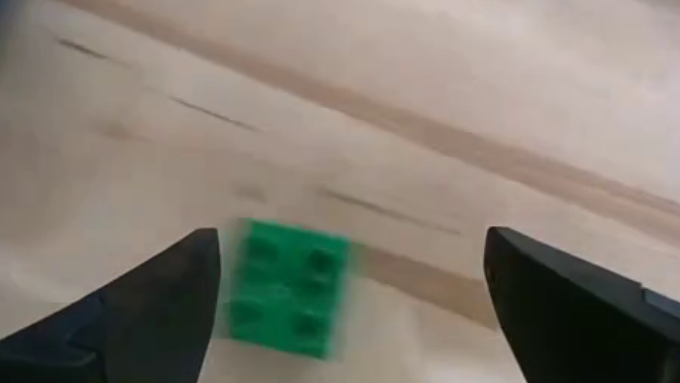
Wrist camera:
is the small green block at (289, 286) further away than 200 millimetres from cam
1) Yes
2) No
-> 2
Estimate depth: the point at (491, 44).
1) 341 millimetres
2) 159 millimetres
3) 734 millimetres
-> 2
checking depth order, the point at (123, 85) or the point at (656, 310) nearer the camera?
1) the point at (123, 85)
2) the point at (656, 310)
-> 2
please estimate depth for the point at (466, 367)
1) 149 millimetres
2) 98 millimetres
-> 1
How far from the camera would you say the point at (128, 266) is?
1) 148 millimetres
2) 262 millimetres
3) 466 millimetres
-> 1
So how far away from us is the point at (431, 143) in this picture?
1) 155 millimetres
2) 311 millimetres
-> 1
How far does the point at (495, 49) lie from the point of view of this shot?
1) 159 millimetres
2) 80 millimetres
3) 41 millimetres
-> 1
